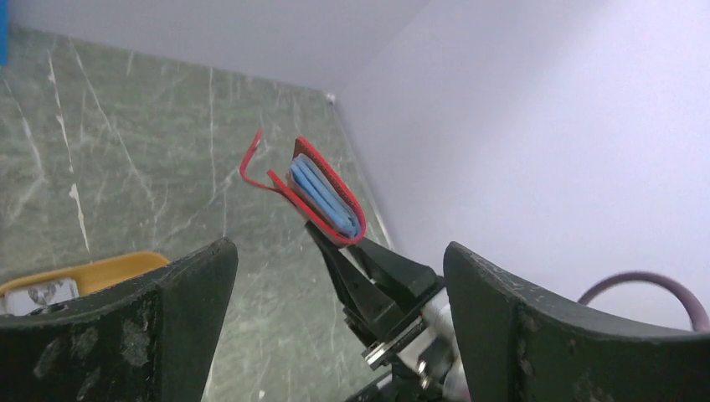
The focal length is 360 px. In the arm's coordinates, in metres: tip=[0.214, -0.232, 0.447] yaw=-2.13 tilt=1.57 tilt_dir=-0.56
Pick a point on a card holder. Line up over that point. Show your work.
Card holder: pixel (314, 188)
Spot straight below the gripper: (99, 399)
Gap right in the picture ≈ 0.016 m
Gap up in the picture ≈ 0.071 m
Picture right, in the arm's axes = (cos(yaw), sin(yaw)) = (cos(-2.13), sin(-2.13)) = (-0.531, -0.848)
Picture up, in the arm's axes = (-sin(yaw), cos(yaw)) = (0.848, -0.531)
Move = gap right × picture right + gap up × picture up = 0.016 × (-0.531, -0.848) + 0.071 × (0.848, -0.531) = (0.052, -0.051) m
New position = tip + move = (0.214, -0.232) + (0.052, -0.051) = (0.266, -0.283) m
Length of the move = √(0.052² + (-0.051)²) = 0.073 m
Lined up before moving (within 0.02 m)? 0.073 ≥ 0.02, so no
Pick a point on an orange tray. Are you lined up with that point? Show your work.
Orange tray: pixel (97, 275)
Spot straight below the gripper: (99, 399)
Gap right in the picture ≈ -0.058 m
Gap up in the picture ≈ 0.132 m
Picture right, in the arm's axes = (cos(yaw), sin(yaw)) = (cos(-2.13), sin(-2.13)) = (-0.531, -0.848)
Picture up, in the arm's axes = (-sin(yaw), cos(yaw)) = (0.848, -0.531)
Move = gap right × picture right + gap up × picture up = -0.058 × (-0.531, -0.848) + 0.132 × (0.848, -0.531) = (0.143, -0.021) m
New position = tip + move = (0.214, -0.232) + (0.143, -0.021) = (0.357, -0.253) m
Length of the move = √(0.143² + (-0.021)²) = 0.145 m
Lined up (within 0.02 m)? 0.145 ≥ 0.02, so no
